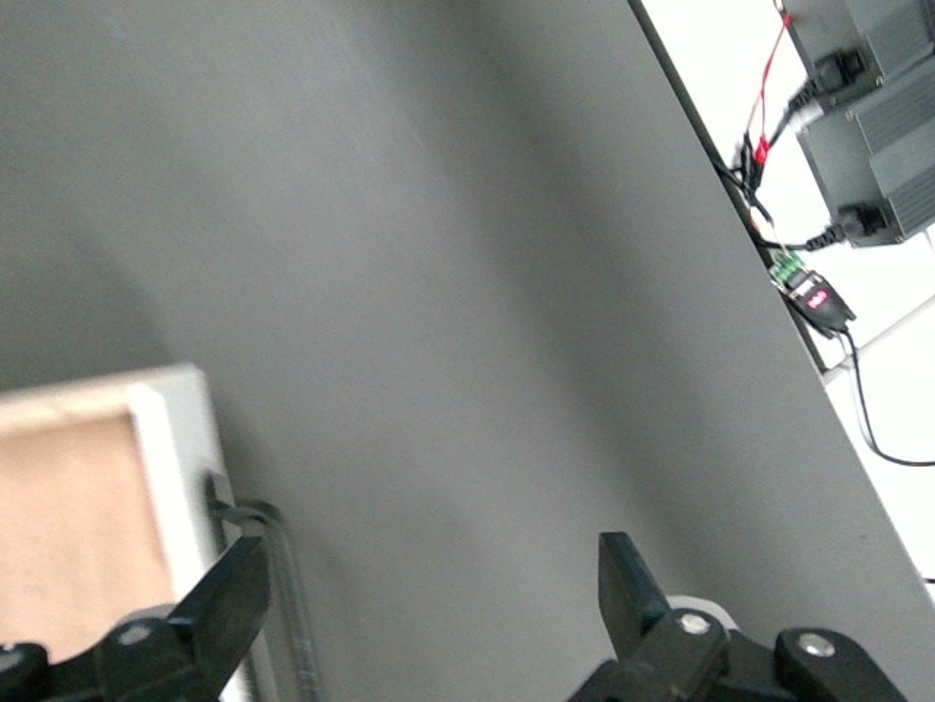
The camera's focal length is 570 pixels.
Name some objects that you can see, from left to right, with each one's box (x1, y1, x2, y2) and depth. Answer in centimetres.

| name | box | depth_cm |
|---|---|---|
| white wooden frame | [0, 364, 278, 702] | 26.9 |
| small green circuit board | [768, 252, 805, 287] | 52.1 |

